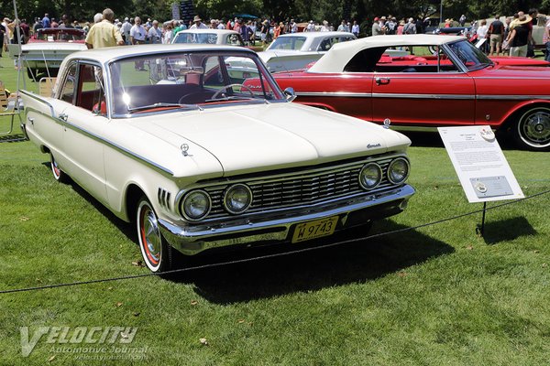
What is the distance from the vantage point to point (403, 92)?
28.5 ft

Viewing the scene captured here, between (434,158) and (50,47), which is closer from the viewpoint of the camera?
(434,158)

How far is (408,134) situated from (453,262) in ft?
17.7

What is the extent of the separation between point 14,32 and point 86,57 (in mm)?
24204

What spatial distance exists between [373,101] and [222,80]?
3604 millimetres

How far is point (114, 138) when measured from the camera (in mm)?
4738

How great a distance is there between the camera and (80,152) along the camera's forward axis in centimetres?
562

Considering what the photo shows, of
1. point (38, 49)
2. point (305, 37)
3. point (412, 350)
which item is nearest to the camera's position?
point (412, 350)

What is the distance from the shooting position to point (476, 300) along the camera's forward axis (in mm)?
4141

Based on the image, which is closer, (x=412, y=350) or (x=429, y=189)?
(x=412, y=350)

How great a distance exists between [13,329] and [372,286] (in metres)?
2.37

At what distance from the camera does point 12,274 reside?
15.3 ft

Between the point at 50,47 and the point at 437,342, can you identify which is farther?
the point at 50,47

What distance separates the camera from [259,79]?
591cm

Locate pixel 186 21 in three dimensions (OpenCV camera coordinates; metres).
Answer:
(-4.56, -8.33, 32.09)

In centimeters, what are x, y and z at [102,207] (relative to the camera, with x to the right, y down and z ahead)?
(-174, 24, 628)

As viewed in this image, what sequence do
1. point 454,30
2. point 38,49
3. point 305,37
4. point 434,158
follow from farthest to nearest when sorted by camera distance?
point 454,30 > point 38,49 > point 305,37 > point 434,158

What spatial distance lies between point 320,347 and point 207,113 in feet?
7.51

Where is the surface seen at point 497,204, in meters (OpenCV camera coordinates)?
(2.18, 0.21, 6.12)

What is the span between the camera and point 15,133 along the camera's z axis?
1046cm

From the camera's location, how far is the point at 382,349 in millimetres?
3584

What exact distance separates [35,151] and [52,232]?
3846mm

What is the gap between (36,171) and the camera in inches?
304
